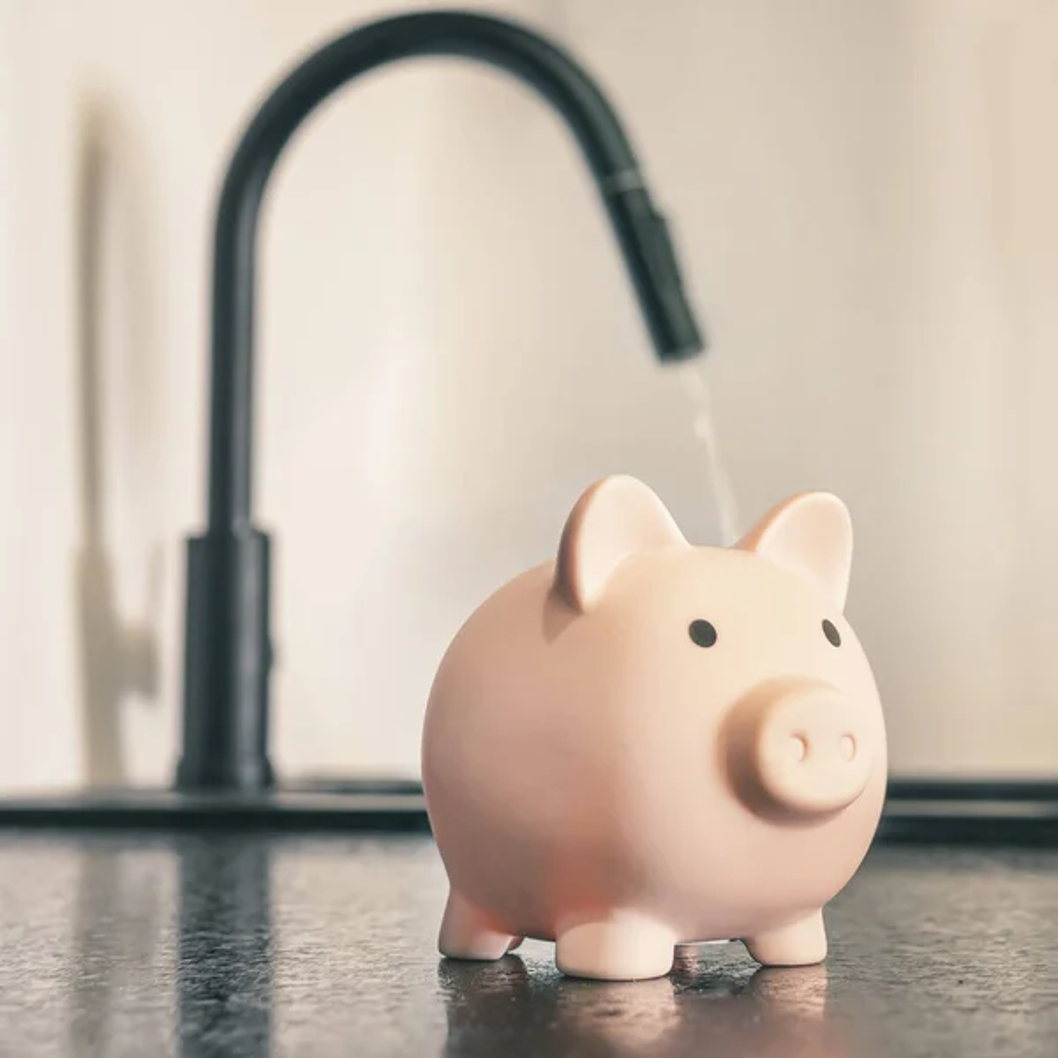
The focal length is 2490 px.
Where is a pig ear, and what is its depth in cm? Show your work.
Position in the image: (609, 536)
Opposite edges: (558, 591), (651, 491)
Size in pixels = sqrt((651 - 558)**2 + (591 - 491)**2) = 137 px
Real size ~ 4.3 cm
Depth = focal length * real size / size in pixels = 2490 * 4.3 / 137 = 78.2 cm
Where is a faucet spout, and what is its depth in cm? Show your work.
Position in the image: (230, 365)
Opposite edges: (177, 778), (521, 27)
Size in pixels = sqrt((521 - 177)**2 + (778 - 27)**2) = 826 px
Real size ~ 42.8 cm
Depth = focal length * real size / size in pixels = 2490 * 42.8 / 826 = 129.0 cm
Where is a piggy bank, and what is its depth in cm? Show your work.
Position in the image: (658, 745)
Opposite edges: (492, 956), (838, 501)
Size in pixels = sqrt((838 - 492)**2 + (956 - 501)**2) = 572 px
Real size ~ 17.2 cm
Depth = focal length * real size / size in pixels = 2490 * 17.2 / 572 = 74.9 cm
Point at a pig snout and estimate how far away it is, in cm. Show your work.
Position in the image: (797, 750)
Opposite edges: (727, 736), (870, 766)
Size in pixels = sqrt((870 - 727)**2 + (766 - 736)**2) = 146 px
Real size ~ 4.3 cm
Depth = focal length * real size / size in pixels = 2490 * 4.3 / 146 = 73.3 cm
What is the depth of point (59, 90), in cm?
135.6
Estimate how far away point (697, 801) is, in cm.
73.9
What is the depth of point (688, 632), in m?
0.754
